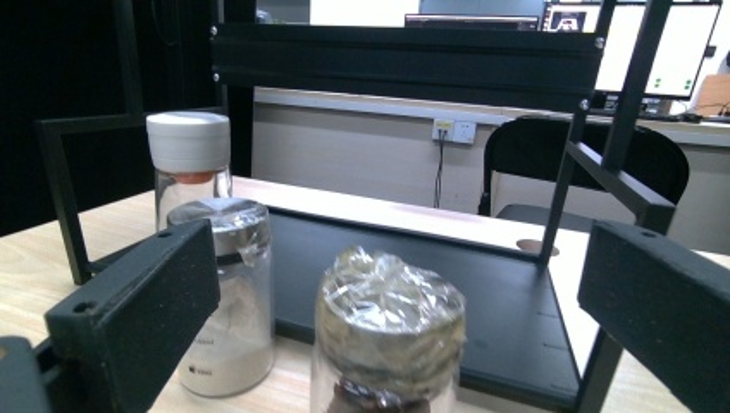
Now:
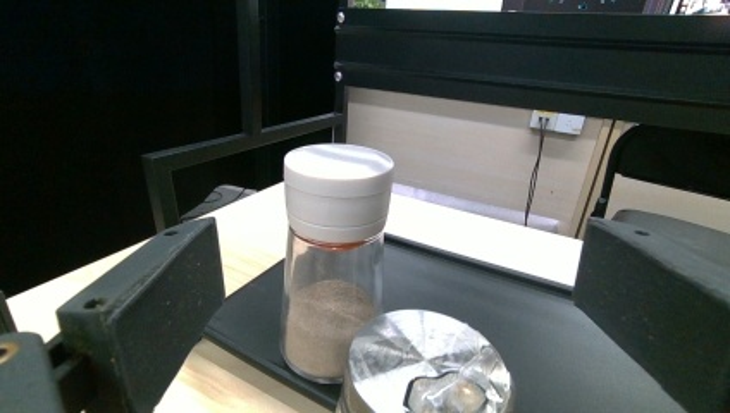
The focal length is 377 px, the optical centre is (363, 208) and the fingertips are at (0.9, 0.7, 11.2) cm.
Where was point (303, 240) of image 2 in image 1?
[164, 174]
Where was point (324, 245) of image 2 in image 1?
[180, 174]
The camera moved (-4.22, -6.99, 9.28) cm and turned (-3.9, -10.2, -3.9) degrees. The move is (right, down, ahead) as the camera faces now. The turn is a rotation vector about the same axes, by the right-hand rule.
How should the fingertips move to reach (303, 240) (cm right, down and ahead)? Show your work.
Match in image 1: (164, 174)
Lens distortion: small
Without the rotation = (164, 174) rotated by (3.9, 10.2, 3.9) degrees = (245, 141)
Parallax in y = 141 - 240 = -99 px
Pixels from centre = 141 - 208 = -67 px
Depth = (focal length · move down - pixels from centre · move ahead) / parallax = (377 · (-6.99) - (-67) · 9.28) / (-99) = (-2635.23 - (-621.76)) / (-99) = -2013.47 / (-99) = 20.3 cm
Right of the camera = (x - centre x) · depth / focal length = (303 - 363) · 20.3 / 377 = -3.2 cm
Down from the camera = (y - centre y) · depth / focal length = (240 - 208) · 20.3 / 377 = 1.7 cm
Offset = (right, down, depth) - fingertips = (-3.2, 1.7, 20.3) - (0.9, 0.7, 11.2) = (-4.1, 1.0, 9.1) cm
If I closed now, would that point be between the fingertips? no
